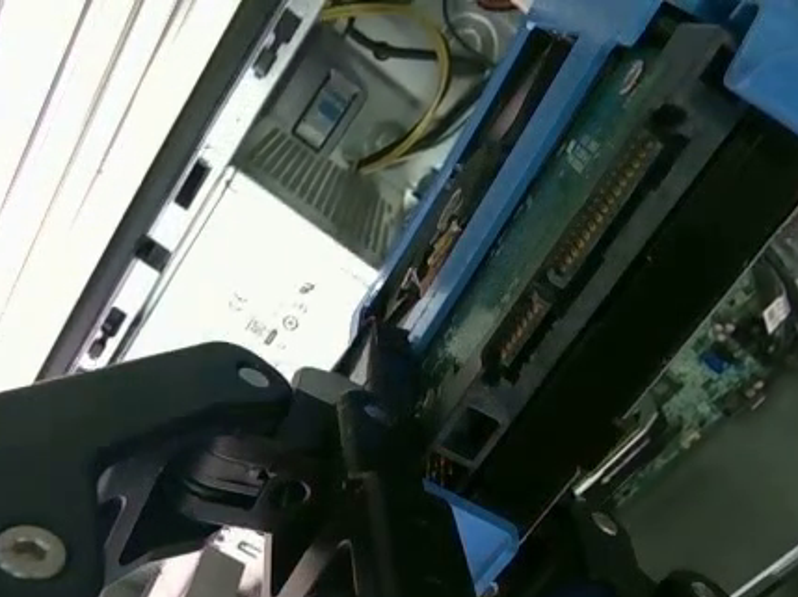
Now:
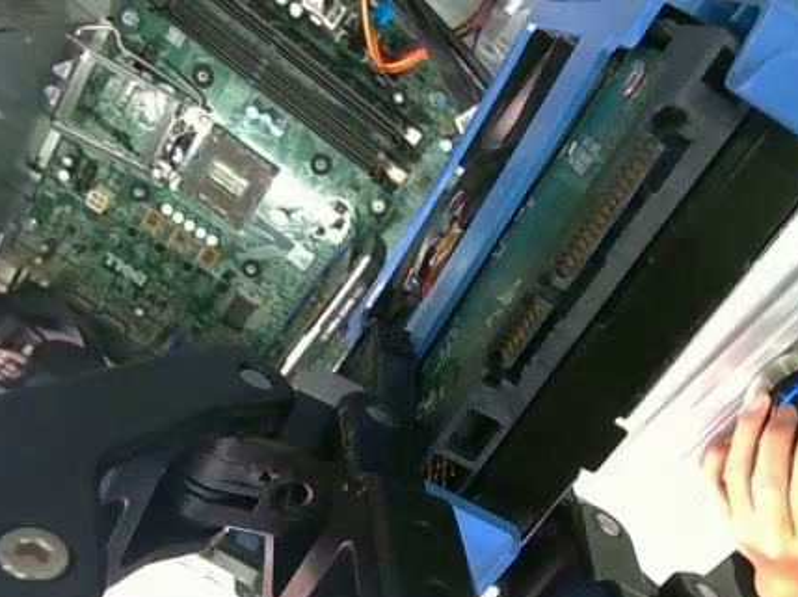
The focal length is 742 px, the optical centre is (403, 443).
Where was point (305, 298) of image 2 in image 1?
hidden
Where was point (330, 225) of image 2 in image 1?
hidden
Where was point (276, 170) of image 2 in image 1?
hidden
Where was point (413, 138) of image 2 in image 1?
hidden
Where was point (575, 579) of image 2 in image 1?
on the gripper
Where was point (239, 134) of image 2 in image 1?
hidden
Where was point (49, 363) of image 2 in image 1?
hidden
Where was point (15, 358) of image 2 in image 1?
hidden
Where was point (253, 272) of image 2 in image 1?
hidden
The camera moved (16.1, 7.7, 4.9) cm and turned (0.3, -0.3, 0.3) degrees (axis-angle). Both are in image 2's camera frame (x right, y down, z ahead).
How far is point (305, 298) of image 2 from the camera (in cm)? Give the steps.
Match in image 1: hidden, so can't triangulate
Depth ≈ 44.8 cm
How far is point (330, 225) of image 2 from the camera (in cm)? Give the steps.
Match in image 1: hidden, so can't triangulate
Depth ≈ 42.5 cm
